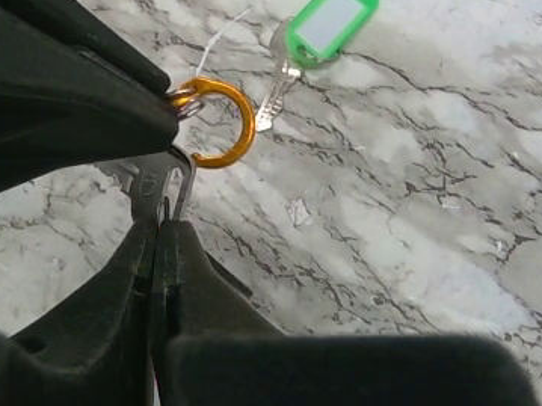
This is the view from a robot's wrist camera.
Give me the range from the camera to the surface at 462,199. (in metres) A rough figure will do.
0.23m

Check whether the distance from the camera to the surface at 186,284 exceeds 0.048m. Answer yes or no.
yes

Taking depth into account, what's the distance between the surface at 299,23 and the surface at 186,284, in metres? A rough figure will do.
0.17m

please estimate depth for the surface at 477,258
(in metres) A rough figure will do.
0.23m

